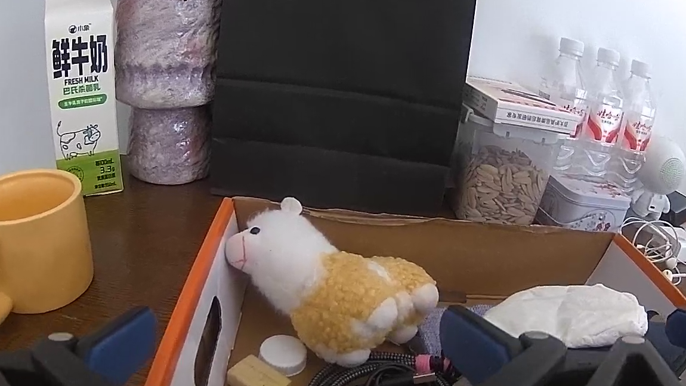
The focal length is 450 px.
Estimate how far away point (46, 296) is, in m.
0.273
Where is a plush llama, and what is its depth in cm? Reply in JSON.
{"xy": [346, 303], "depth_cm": 23.2}
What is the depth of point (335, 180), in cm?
46.8
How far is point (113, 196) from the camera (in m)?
0.456
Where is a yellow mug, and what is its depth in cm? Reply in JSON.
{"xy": [27, 249], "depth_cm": 25.2}
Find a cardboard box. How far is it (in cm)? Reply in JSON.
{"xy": [219, 322], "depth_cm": 24.9}
